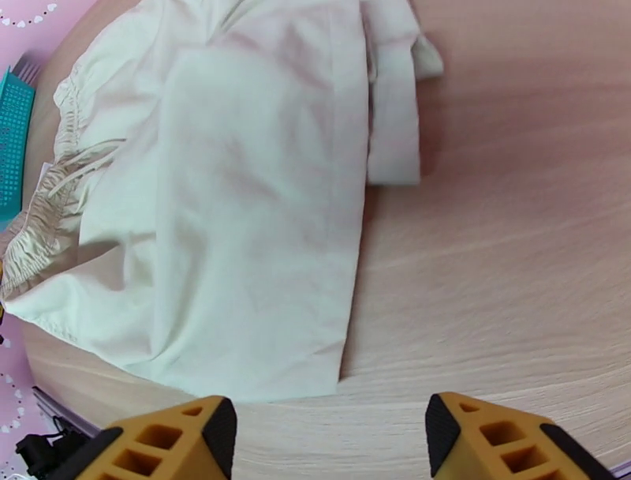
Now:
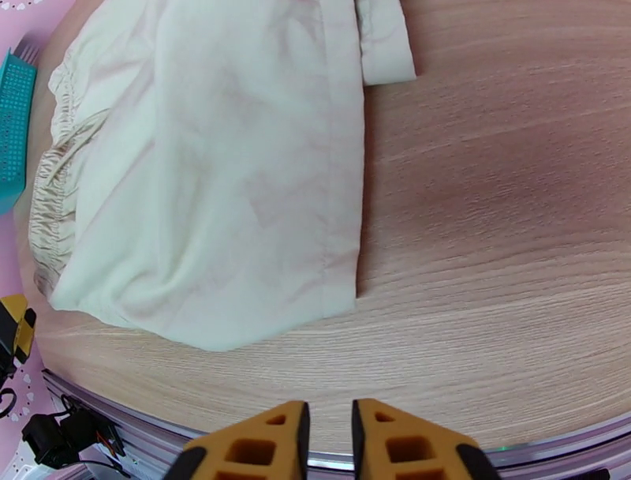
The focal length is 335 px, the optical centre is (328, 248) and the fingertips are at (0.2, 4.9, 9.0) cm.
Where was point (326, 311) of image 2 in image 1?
[310, 390]
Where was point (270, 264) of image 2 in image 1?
[262, 343]
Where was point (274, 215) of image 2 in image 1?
[269, 302]
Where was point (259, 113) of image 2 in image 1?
[260, 201]
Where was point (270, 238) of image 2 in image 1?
[264, 322]
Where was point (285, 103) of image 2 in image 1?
[287, 194]
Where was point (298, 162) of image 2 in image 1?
[295, 255]
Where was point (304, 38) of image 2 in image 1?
[311, 130]
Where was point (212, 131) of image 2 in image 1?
[212, 211]
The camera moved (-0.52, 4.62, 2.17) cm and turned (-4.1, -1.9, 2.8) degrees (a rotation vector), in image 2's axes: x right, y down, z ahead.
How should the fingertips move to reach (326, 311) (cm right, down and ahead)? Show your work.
Match in image 1: (310, 390)
Lens distortion: too large to triangulate
Depth ≈ 19.8 cm
Right of the camera = (x - centre x) × depth / focal length = (326 - 328) × 19.8 / 335 = -0.1 cm
Down from the camera = (y - centre y) × depth / focal length = (311 - 248) × 19.8 / 335 = 3.7 cm
Offset = (right, down, depth) - fingertips = (-0.1, 3.7, 19.8) - (0.2, 4.9, 9.0) = (-0.3, -1.2, 10.8) cm
Is that point where the fingertips would close? no
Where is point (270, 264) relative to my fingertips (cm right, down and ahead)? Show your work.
Match in image 1: (262, 343)
Lens distortion: too large to triangulate
Depth ≈ 20.2 cm
Right of the camera = (x - centre x) × depth / focal length = (270 - 328) × 20.2 / 335 = -3.5 cm
Down from the camera = (y - centre y) × depth / focal length = (264 - 248) × 20.2 / 335 = 1.0 cm
Offset = (right, down, depth) - fingertips = (-3.5, 1.0, 20.2) - (0.2, 4.9, 9.0) = (-3.7, -3.9, 11.2) cm
Is that point where the fingertips would close? no
